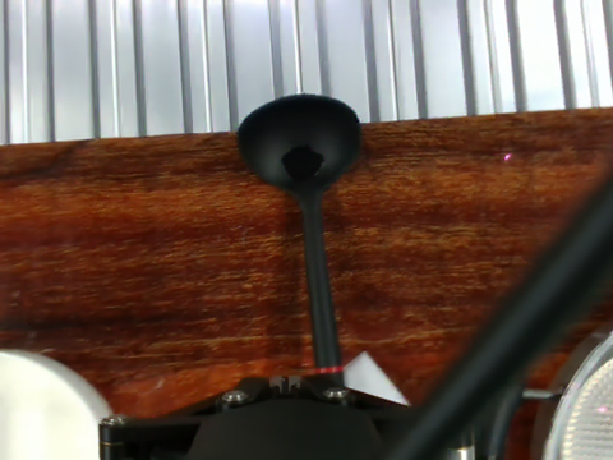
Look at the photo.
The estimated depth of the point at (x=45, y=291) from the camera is 49 centimeters.
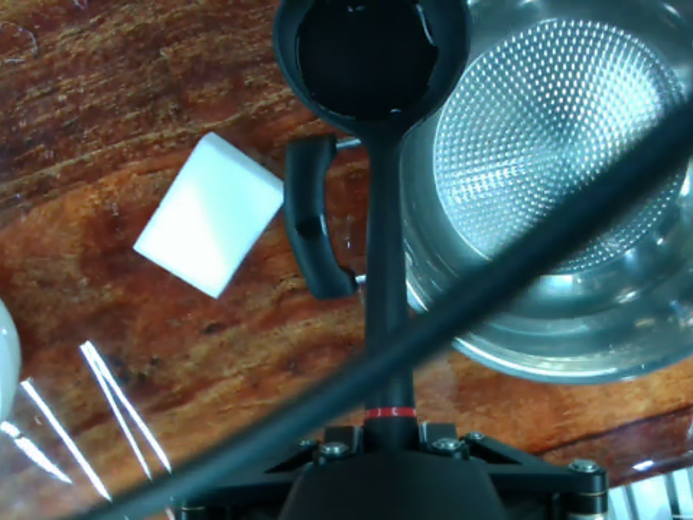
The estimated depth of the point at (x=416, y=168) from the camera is 48 centimeters.
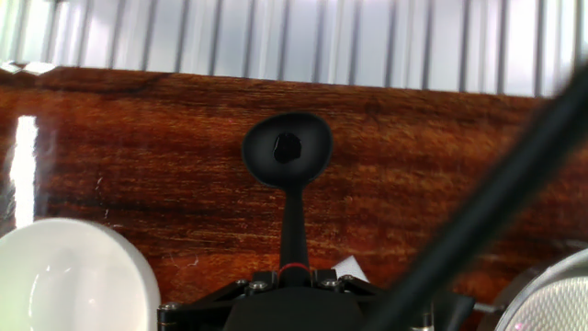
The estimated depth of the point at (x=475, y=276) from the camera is 44 centimeters.
